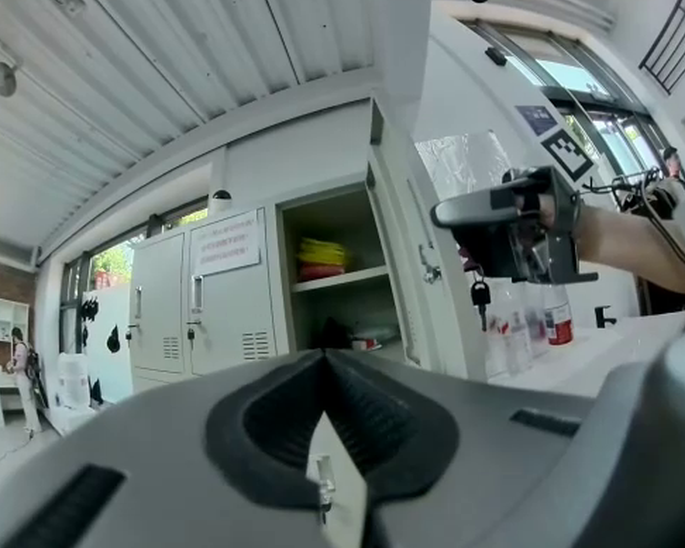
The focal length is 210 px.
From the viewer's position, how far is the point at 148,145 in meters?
1.060

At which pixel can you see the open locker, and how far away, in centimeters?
(334, 268), 65.3 centimeters

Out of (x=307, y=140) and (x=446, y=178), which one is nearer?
(x=446, y=178)

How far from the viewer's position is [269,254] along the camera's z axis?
0.491 m

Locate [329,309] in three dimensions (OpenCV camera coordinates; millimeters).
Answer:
(-49, 132, 794)

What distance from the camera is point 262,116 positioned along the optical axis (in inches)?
39.87

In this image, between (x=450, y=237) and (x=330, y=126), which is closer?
(x=450, y=237)

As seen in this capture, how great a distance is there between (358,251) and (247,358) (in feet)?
1.694

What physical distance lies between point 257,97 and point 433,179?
127.9cm

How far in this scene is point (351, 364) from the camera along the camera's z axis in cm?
9.8

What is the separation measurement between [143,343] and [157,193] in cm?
140.4

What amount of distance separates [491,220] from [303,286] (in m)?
0.429

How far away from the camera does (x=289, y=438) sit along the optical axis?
8.2cm

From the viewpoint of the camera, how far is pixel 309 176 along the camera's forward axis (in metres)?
1.027

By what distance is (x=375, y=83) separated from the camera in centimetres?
93.9

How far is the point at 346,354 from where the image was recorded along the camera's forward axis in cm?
10.9

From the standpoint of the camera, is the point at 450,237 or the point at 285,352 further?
the point at 285,352

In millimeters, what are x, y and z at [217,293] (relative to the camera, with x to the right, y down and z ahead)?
(-317, 57, 494)
